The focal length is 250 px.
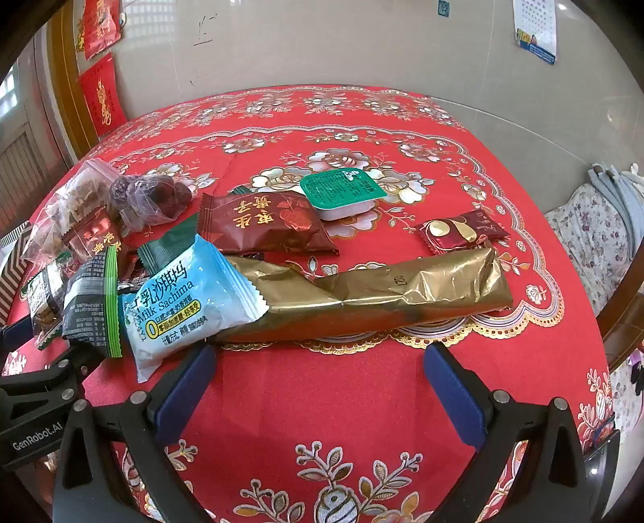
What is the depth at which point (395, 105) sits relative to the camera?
356 millimetres

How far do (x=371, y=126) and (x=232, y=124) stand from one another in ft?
0.64

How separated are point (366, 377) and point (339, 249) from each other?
79mm

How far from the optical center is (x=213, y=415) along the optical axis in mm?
94

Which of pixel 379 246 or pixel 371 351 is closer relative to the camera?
pixel 371 351

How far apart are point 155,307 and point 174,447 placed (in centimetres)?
6.9

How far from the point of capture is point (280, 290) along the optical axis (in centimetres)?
10.5

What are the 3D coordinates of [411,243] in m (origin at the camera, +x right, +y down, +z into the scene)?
(0.061, -0.019, 0.156)

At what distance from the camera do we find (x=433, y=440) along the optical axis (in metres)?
0.09

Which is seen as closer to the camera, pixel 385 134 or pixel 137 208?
pixel 137 208

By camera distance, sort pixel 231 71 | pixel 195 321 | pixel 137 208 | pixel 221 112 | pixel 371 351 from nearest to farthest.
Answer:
pixel 195 321 < pixel 371 351 < pixel 137 208 < pixel 221 112 < pixel 231 71

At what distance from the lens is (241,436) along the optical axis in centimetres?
8.9

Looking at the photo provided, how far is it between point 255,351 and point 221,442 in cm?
4.9

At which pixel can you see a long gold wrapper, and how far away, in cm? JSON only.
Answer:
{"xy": [382, 294], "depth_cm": 10.3}

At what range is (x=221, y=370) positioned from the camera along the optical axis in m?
0.11

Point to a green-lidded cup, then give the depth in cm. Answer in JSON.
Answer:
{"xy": [342, 193], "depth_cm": 16.0}

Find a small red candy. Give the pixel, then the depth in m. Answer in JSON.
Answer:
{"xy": [459, 231], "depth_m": 0.147}

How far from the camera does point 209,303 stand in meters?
0.09

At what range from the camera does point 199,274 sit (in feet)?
0.30

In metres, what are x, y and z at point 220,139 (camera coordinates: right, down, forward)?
(-0.124, -0.166, 0.262)
